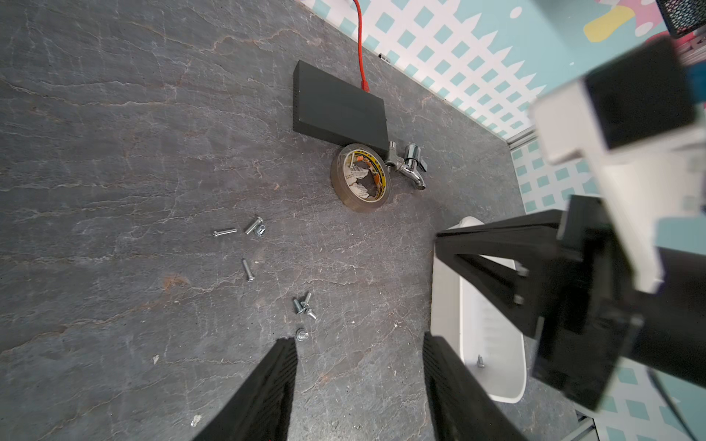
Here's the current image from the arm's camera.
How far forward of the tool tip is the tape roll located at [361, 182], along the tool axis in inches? 11.9 inches
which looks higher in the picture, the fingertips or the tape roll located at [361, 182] the tape roll located at [361, 182]
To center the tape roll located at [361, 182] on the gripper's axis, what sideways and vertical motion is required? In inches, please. right 0.4 inches, down 1.8 inches
